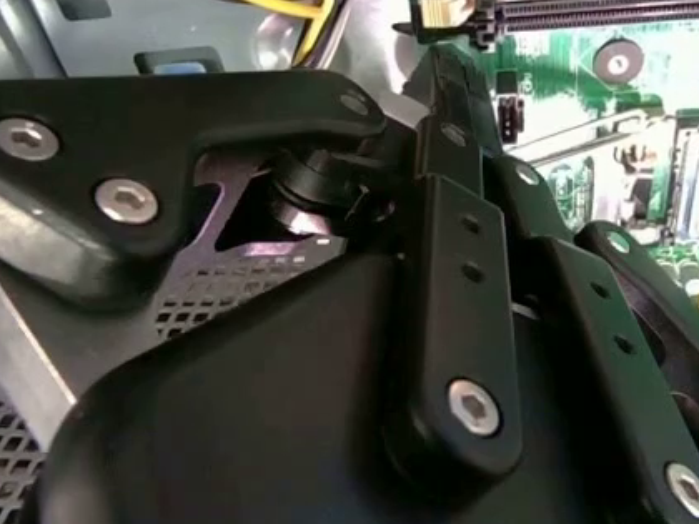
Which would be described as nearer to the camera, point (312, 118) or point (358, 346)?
point (358, 346)

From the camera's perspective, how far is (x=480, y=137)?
14.1cm

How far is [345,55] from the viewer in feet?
0.584

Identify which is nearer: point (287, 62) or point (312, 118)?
point (312, 118)

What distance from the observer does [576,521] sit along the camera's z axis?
0.236 ft

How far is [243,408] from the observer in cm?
6.6

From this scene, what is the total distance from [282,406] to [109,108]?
0.046 metres

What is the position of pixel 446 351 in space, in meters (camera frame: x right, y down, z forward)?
(0.011, 0.010, 0.074)

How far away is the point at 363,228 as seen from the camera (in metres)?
0.121

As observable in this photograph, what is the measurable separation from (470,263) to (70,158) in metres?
0.052

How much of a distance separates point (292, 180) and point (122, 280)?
0.154 feet

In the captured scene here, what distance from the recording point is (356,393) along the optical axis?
2.89 inches

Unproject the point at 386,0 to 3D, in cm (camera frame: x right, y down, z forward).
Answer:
(1.0, -6.7, 16.4)

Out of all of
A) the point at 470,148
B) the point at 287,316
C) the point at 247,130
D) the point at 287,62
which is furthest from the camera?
the point at 287,62

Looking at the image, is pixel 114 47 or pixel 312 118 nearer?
pixel 312 118

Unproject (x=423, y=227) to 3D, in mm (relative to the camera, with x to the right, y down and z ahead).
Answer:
(11, -5, 94)

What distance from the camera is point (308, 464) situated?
64 mm

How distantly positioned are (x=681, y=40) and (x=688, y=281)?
7.5 cm

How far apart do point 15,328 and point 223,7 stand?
0.127 metres

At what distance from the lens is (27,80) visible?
0.083 meters

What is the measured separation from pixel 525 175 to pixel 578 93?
0.138 ft

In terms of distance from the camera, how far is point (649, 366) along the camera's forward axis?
0.295 ft

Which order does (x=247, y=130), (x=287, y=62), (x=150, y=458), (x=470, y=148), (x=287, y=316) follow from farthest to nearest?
(x=287, y=62) > (x=470, y=148) > (x=247, y=130) > (x=287, y=316) > (x=150, y=458)
